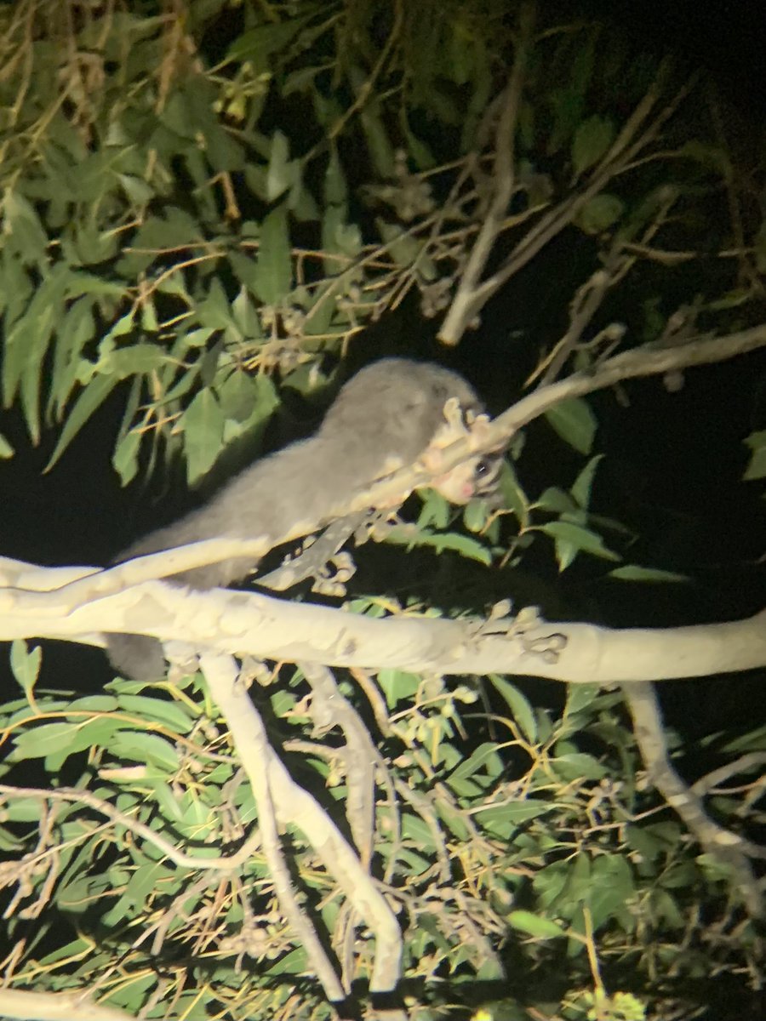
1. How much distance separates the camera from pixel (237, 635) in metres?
~0.764m.
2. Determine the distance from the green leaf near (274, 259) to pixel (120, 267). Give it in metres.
~0.116m.
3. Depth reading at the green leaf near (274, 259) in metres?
~0.837m.
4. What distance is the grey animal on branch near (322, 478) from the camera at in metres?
~0.864m.
